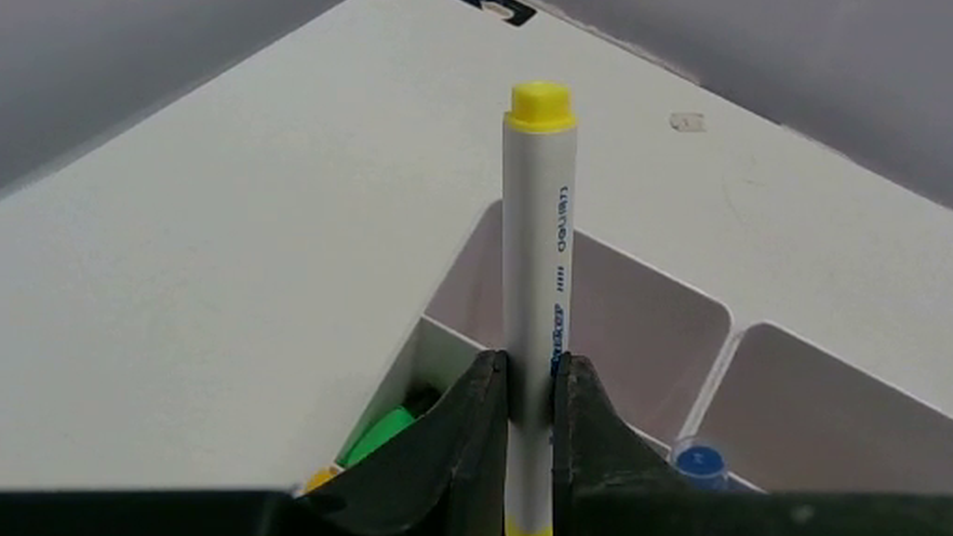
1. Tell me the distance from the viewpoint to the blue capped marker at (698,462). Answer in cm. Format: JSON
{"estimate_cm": 21.3}
